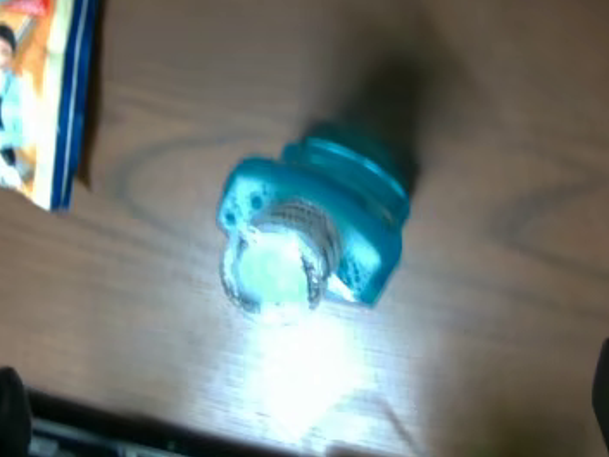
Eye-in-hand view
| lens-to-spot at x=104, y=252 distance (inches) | 14.4 |
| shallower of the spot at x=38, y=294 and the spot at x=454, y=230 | spot at x=454, y=230 |
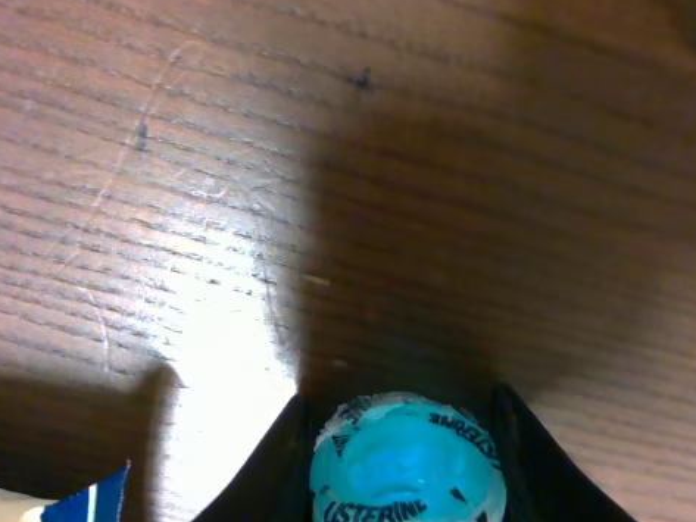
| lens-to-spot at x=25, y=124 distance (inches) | 3.3 |
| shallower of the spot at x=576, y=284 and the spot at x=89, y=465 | spot at x=576, y=284 |
